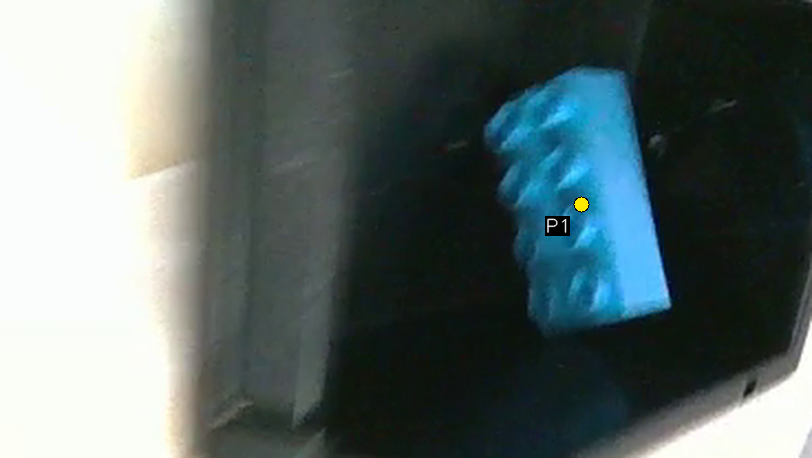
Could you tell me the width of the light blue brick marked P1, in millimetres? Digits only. 37
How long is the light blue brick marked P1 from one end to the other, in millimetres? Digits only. 64
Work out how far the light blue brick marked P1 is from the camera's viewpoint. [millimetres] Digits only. 227
